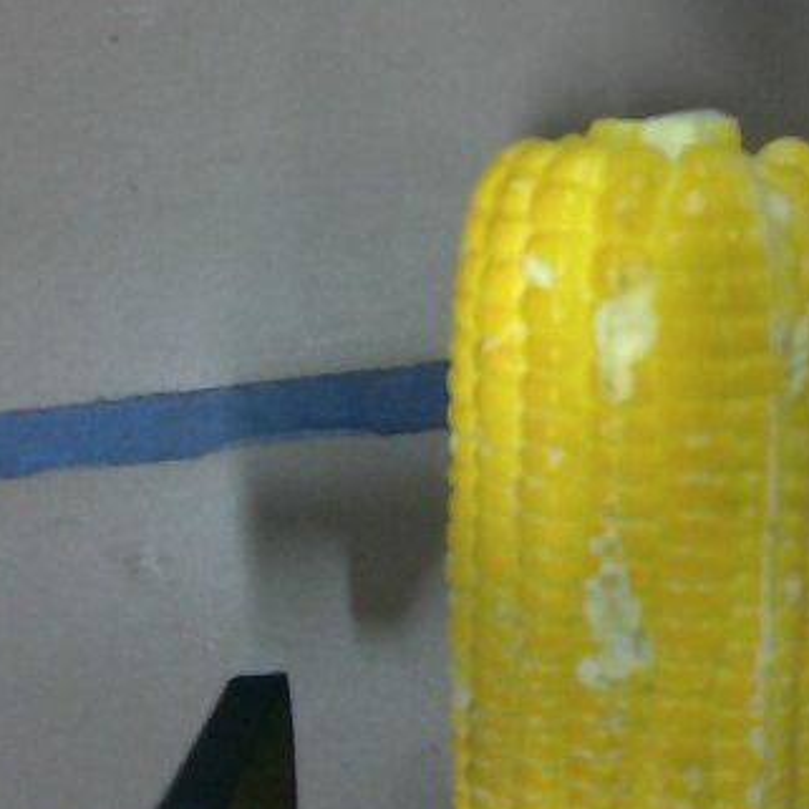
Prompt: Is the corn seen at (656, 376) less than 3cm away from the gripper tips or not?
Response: no

